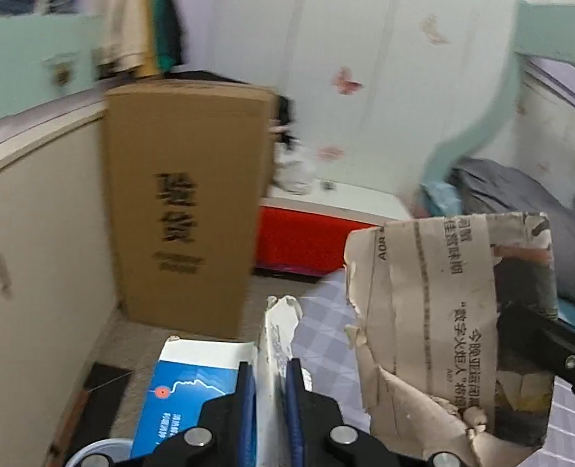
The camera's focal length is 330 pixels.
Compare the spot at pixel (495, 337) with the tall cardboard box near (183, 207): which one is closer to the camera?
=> I'd say the spot at pixel (495, 337).
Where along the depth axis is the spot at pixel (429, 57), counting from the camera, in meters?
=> It's roughly 1.307 m from the lens.
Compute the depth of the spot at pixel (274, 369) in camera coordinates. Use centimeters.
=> It's roughly 12.7 cm from the lens.
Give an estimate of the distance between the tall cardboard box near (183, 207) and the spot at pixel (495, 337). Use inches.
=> ~34.8 in
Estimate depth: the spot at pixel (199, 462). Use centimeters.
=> Roughly 6.5 cm from the viewpoint.
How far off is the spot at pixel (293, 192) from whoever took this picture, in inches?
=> The camera is 55.2 in from the spot at pixel (293, 192).
